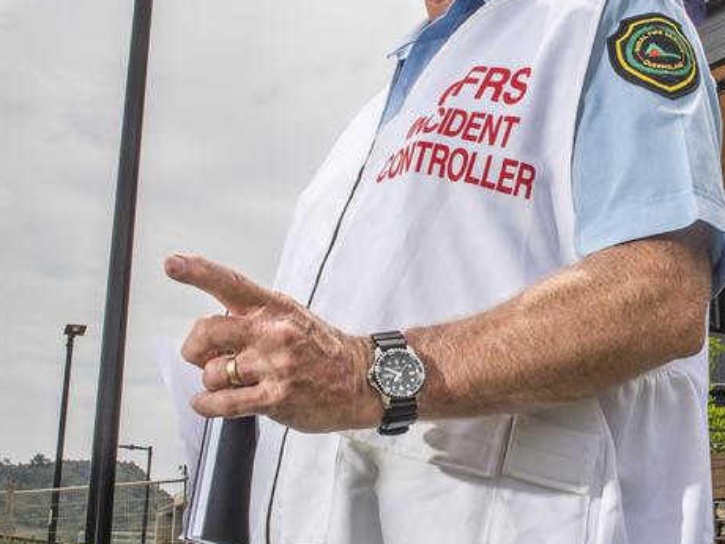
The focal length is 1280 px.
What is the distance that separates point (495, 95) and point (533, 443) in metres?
0.34

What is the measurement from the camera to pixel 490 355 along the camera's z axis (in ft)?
3.28

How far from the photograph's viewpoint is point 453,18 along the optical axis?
144 cm

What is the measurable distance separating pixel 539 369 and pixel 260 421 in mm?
510

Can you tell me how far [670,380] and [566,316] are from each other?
0.74 ft

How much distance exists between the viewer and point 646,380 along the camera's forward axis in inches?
45.5

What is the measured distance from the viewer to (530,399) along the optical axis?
3.34ft

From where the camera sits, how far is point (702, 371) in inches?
49.5

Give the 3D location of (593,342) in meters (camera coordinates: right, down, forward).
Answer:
(0.18, 0.06, 1.01)

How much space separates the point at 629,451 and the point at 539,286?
7.5 inches

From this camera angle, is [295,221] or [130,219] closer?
[295,221]

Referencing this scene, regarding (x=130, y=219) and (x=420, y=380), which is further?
(x=130, y=219)

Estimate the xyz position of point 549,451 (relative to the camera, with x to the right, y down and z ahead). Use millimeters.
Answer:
(156, 148, 1074)

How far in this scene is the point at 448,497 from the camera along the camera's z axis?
109 centimetres

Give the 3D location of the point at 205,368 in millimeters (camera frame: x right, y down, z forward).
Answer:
(-124, 76, 1042)

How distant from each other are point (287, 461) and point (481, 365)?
1.05 feet

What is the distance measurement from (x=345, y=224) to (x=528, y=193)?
0.22 metres

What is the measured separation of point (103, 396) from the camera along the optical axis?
6868 mm

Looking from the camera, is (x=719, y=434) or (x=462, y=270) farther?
(x=719, y=434)

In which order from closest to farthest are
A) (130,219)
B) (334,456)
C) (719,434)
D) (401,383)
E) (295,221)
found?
1. (401,383)
2. (334,456)
3. (295,221)
4. (130,219)
5. (719,434)

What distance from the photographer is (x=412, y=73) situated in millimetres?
1483

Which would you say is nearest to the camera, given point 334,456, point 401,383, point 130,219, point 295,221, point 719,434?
point 401,383

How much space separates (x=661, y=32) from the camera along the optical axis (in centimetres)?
119
